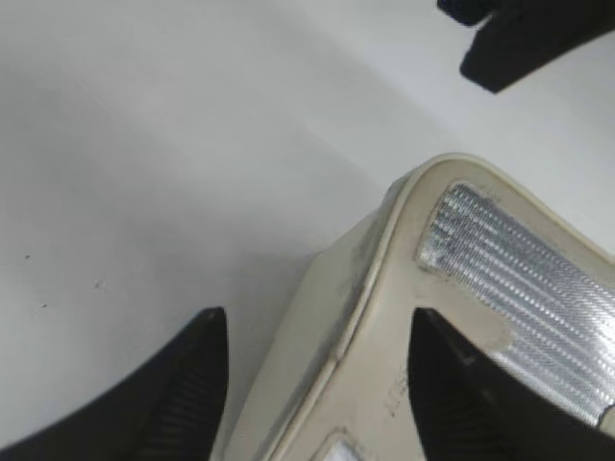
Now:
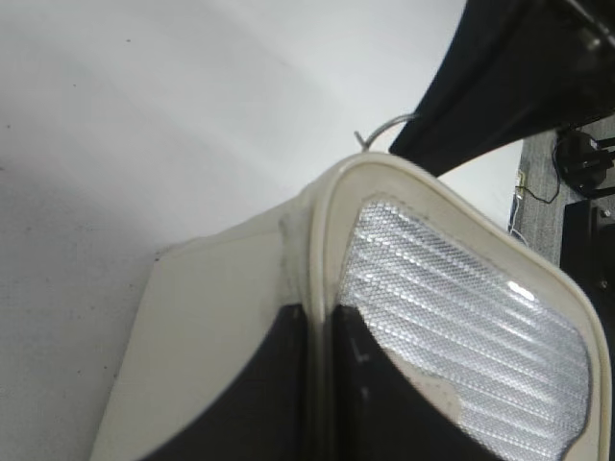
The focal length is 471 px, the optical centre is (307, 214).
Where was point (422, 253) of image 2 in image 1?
[497, 228]
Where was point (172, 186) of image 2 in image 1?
[337, 204]
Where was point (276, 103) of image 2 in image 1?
[424, 152]
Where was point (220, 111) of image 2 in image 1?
[379, 155]
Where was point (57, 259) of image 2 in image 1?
[259, 240]
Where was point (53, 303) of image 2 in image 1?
[252, 268]
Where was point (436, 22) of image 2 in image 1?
[587, 95]
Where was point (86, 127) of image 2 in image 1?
[288, 158]
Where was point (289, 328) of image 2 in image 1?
on the gripper
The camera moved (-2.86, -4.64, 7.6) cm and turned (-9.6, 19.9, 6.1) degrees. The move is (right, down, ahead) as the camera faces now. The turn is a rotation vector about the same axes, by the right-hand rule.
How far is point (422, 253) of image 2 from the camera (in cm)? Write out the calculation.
Same point in image 1: (497, 228)
Lens distortion: small
With the camera's turn undone = (497, 228) rotated by (9.6, -19.9, -6.1) degrees = (321, 139)
Parallax in y = 139 − 253 = -114 px
Pixels from centre = 139 − 214 = -75 px
Depth = (focal length × move down − pixels from centre × move ahead) / parallax = (471 × (-4.64) − (-75) × 7.6) / (-114) = (-2185.44 − (-570)) / (-114) = -1615.44 / (-114) = 14.2 cm
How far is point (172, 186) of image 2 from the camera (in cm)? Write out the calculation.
Same point in image 1: (337, 204)
Lens distortion: small
With the camera's turn undone = (337, 204) rotated by (9.6, -19.9, -6.1) degrees = (163, 127)
Parallax in y = 127 − 186 = -59 px
Pixels from centre = 127 − 214 = -87 px
Depth = (focal length × move down − pixels from centre × move ahead) / parallax = (471 × (-4.64) − (-87) × 7.6) / (-59) = (-2185.44 − (-661.2)) / (-59) = -1524.24 / (-59) = 25.8 cm
